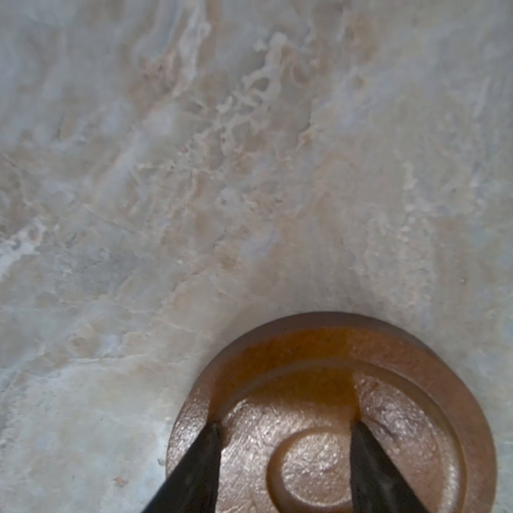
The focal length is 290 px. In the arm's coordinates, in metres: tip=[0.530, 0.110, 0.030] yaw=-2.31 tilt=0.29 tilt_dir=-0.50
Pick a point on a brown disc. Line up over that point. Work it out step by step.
Brown disc: at (316, 371)
Spot straight below the gripper: (275, 434)
Gap right in the image ≈ 0.013 m
Gap up in the image ≈ 0.023 m
Image right, in the arm's axes = (cos(yaw), sin(yaw)) = (cos(-2.31), sin(-2.31)) = (-0.674, -0.739)
Image up, in the arm's axes = (-sin(yaw), cos(yaw)) = (0.739, -0.674)
Move = gap right × image right + gap up × image up = 0.013 × (-0.674, -0.739) + 0.023 × (0.739, -0.674) = (0.008, -0.025) m
New position = tip + move = (0.530, 0.110) + (0.008, -0.025) = (0.538, 0.085) m
Distance to move = √(0.008² + (-0.025)²) = 0.026 m
Lined up before moving (within 0.02 m)? 0.026 ≥ 0.02, so no
